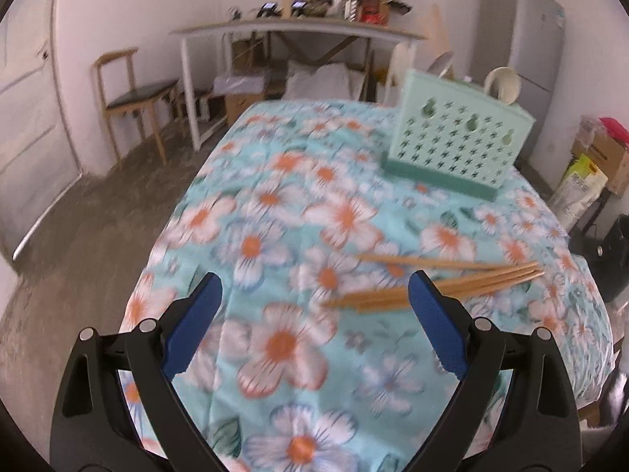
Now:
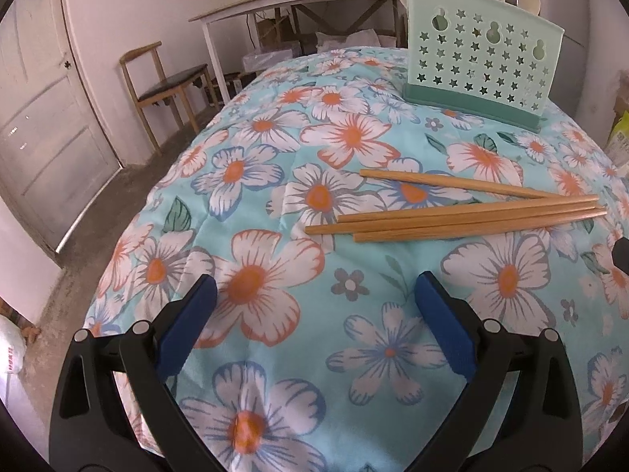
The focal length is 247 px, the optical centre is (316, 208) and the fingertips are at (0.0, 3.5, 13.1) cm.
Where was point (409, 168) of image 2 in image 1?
[391, 250]
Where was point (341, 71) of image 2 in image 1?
[328, 136]
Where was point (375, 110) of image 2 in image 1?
[363, 190]
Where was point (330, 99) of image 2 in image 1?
[324, 176]
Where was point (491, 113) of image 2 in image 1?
[456, 187]
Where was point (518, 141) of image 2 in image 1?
[476, 215]
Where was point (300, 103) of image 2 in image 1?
[297, 175]
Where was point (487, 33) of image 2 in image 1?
[467, 122]
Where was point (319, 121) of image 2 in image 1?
[317, 200]
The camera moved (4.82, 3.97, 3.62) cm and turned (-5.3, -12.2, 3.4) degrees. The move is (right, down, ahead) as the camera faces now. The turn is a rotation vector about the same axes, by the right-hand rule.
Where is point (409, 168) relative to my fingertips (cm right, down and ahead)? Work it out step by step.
In image 1: (391, 250)
Lens distortion: too large to triangulate
Depth: about 15.6 cm
Right of the camera: about 6.3 cm
Down from the camera: about -2.7 cm
Offset = (right, down, depth) - fingertips = (6.3, -2.7, 15.6) - (0.0, 3.5, 13.1) = (6.3, -6.2, 2.5) cm
Between the fingers? no
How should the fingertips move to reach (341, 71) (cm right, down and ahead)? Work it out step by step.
In image 1: (328, 136)
Lens distortion: too large to triangulate
Depth: about 28.6 cm
Right of the camera: about 3.3 cm
Down from the camera: about -17.8 cm
Offset = (right, down, depth) - fingertips = (3.3, -17.8, 28.6) - (0.0, 3.5, 13.1) = (3.3, -21.3, 15.5) cm
Between the fingers? no
